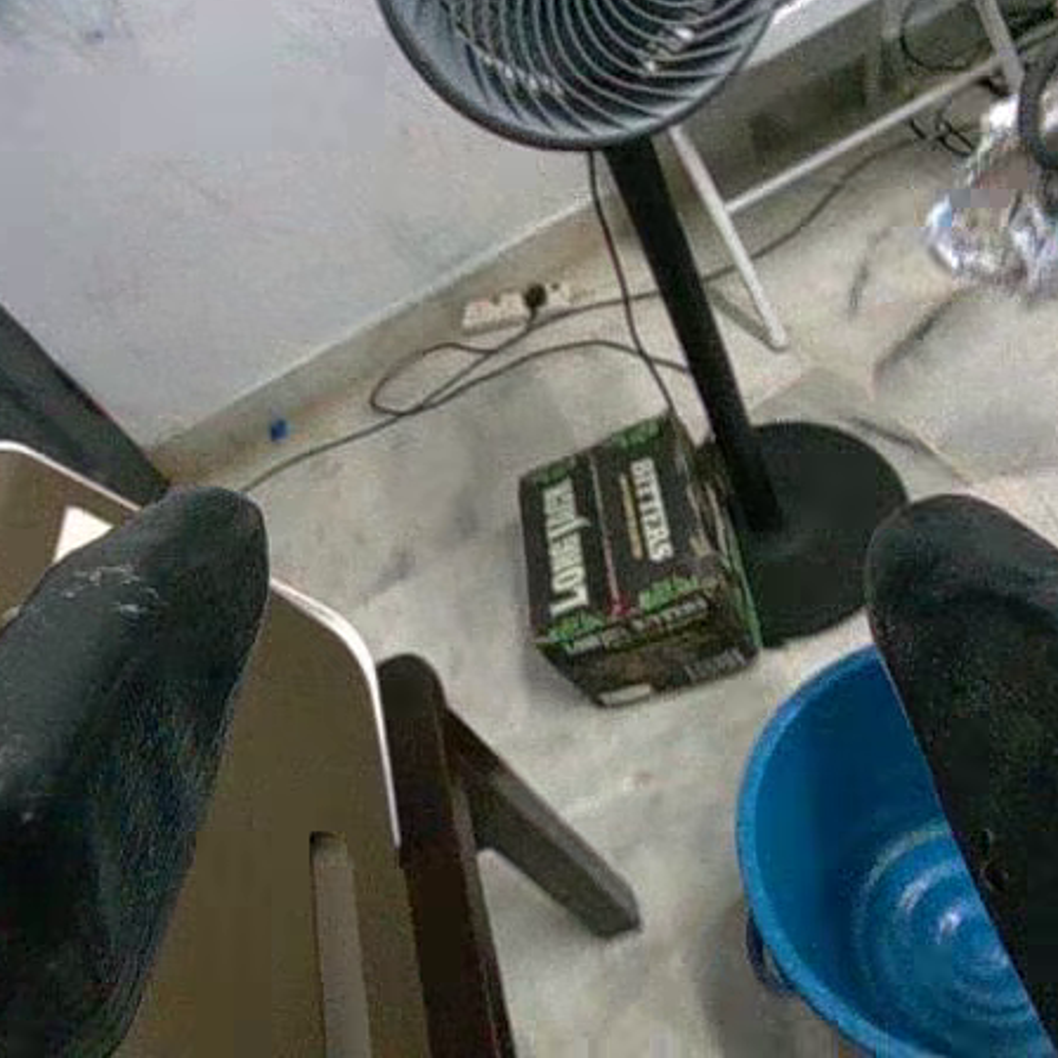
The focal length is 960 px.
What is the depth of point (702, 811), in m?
0.877
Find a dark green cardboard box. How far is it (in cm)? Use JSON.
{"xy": [643, 610], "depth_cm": 85.9}
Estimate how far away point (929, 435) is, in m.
1.009
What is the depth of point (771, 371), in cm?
115.0
